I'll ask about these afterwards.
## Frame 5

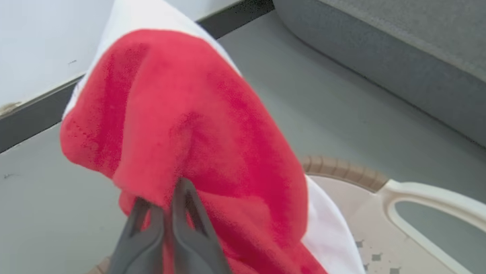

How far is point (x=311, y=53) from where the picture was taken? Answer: 21 in
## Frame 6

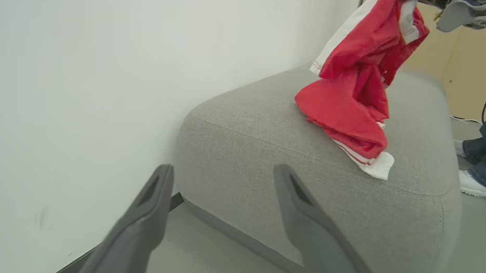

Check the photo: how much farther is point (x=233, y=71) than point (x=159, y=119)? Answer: 6 in
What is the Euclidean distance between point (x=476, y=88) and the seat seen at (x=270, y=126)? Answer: 68 in
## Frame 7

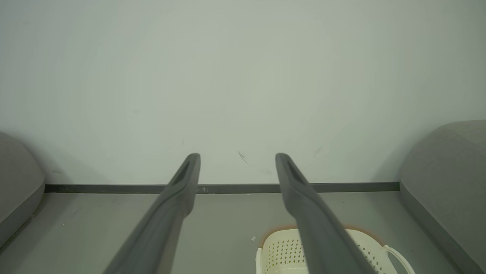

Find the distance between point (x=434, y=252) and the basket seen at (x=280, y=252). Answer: 18 in
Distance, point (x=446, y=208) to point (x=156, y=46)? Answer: 33 in
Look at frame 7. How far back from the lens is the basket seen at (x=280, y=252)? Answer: 18 in
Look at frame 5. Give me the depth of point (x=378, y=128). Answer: 17 in
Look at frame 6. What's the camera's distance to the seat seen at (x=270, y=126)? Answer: 19 in
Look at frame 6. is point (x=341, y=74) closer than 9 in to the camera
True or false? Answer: False
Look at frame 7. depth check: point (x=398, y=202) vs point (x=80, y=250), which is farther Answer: Point (x=398, y=202)
